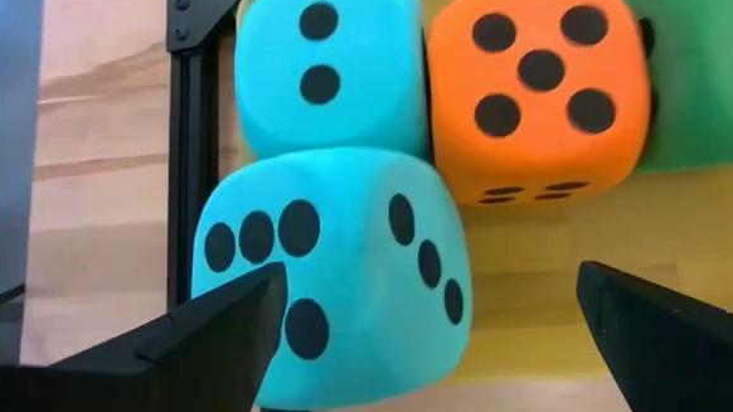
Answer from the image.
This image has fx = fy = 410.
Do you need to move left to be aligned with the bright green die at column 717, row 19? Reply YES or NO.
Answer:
NO.
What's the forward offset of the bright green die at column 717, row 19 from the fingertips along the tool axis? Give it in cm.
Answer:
5.0
